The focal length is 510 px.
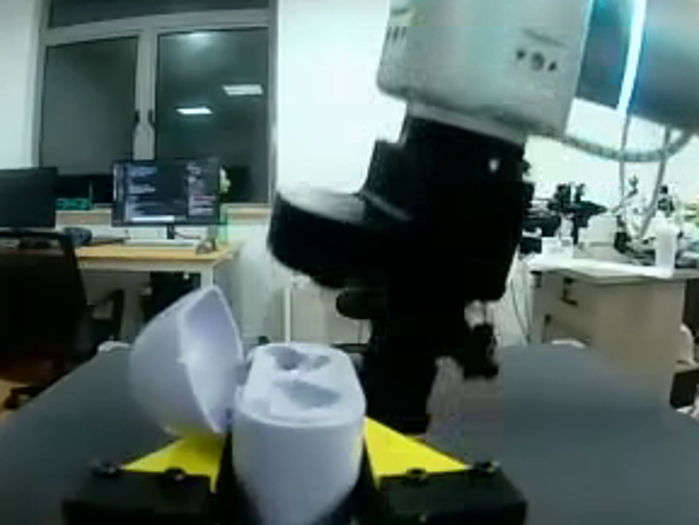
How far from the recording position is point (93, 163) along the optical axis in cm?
285.4

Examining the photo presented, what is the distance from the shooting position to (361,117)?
2787 mm

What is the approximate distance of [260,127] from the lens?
2.869m

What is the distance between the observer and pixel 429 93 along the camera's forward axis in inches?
7.84

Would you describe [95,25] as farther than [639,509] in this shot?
Yes

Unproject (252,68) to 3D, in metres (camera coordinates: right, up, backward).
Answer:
(-0.560, 1.147, -2.826)

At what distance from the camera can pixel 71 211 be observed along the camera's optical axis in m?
2.707

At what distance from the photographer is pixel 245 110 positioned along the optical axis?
2.856 meters

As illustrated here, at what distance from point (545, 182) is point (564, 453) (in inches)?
102.37

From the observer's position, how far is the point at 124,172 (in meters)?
2.350

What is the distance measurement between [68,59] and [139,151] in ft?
2.776

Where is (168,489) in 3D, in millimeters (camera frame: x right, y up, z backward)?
(-30, -40, -78)

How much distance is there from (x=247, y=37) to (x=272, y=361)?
3.076 metres

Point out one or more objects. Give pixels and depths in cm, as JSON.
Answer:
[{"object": "case", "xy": [291, 448], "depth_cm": 8.9}]

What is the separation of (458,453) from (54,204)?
267.2 centimetres

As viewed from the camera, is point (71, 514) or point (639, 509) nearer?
point (71, 514)

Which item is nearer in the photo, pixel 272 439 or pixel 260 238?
pixel 272 439

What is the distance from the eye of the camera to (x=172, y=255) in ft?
6.710
